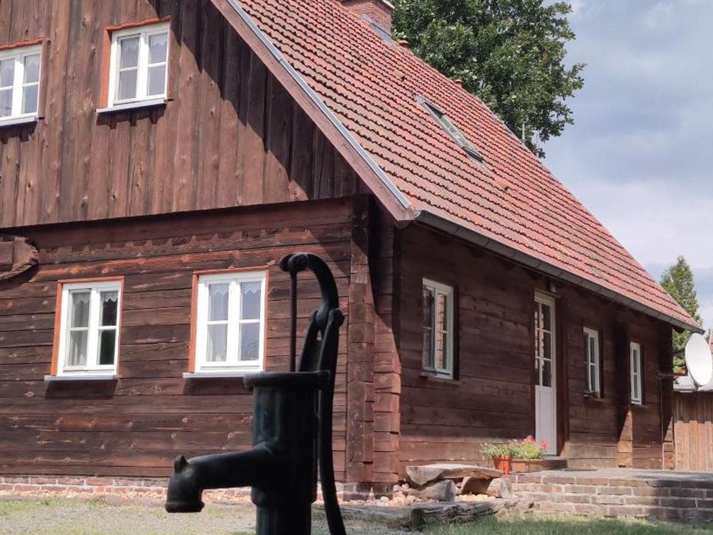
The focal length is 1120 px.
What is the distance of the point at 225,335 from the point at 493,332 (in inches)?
139

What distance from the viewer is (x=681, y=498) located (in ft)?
39.1

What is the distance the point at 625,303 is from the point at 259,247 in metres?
6.96

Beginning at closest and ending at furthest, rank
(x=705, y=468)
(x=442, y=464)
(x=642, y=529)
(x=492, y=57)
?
(x=642, y=529)
(x=442, y=464)
(x=705, y=468)
(x=492, y=57)

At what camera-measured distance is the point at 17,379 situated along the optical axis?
46.6 feet

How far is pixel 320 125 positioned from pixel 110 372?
13.4ft

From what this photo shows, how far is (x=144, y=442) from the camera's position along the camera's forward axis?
43.0 ft

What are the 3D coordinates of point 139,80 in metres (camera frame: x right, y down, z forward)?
(-2.66, -2.30, 13.98)

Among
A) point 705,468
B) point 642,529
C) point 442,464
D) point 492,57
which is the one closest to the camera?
point 642,529

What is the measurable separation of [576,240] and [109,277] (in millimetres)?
7425

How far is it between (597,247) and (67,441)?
30.5 feet

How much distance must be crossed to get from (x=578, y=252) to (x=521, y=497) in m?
5.29

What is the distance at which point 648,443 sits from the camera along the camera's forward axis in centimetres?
1999

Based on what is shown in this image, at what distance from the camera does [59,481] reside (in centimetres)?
1360

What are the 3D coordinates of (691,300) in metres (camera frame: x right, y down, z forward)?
(13.90, 1.37, 45.88)

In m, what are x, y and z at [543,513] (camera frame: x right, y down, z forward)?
(2.06, 2.71, 12.30)

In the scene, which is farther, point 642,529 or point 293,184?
point 293,184

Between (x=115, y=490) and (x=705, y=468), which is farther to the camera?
(x=705, y=468)

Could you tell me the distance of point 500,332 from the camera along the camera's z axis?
14471 mm

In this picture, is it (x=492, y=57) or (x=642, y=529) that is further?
(x=492, y=57)

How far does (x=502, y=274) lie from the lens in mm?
14662

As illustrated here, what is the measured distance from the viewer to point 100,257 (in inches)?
545

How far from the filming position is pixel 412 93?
54.4 ft
